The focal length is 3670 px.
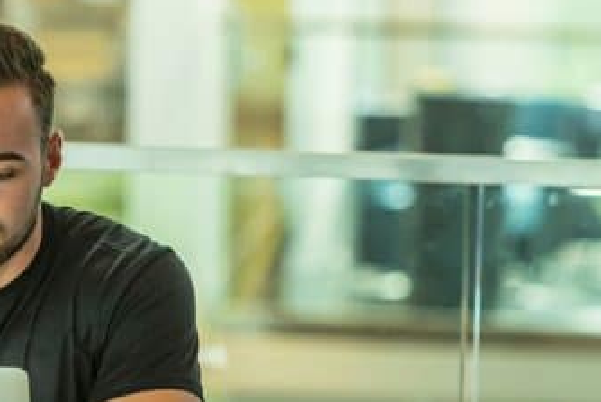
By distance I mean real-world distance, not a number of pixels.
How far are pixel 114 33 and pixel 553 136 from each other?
196cm

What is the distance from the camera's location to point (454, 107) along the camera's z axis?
36.5 feet

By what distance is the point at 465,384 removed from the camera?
553cm

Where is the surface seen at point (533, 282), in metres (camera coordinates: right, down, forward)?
(0.49, 0.17, 7.74)

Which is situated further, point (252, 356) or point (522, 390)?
point (252, 356)

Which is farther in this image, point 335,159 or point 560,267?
point 560,267

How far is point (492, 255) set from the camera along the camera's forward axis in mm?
5687

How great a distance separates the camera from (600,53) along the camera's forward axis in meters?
13.2

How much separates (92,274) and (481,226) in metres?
1.50

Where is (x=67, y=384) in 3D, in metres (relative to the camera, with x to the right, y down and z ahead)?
(-0.25, 0.20, 3.98)

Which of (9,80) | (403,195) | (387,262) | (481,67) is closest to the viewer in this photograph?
(9,80)

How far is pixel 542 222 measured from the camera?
6.06 metres

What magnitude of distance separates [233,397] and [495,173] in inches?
29.5

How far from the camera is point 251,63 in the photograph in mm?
12500

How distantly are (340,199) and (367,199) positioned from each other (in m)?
0.54

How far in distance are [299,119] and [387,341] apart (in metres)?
5.28

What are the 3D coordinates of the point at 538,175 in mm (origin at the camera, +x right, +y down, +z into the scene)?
(343, -36, 5298)

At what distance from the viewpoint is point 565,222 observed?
6150 millimetres

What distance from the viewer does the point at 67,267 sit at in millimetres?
4079

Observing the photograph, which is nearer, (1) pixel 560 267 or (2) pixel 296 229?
(1) pixel 560 267

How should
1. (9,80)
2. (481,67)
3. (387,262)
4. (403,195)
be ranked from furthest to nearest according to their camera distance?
(481,67) > (387,262) > (403,195) > (9,80)

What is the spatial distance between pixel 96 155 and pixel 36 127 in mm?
1448

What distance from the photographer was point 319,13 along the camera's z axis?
1536 cm
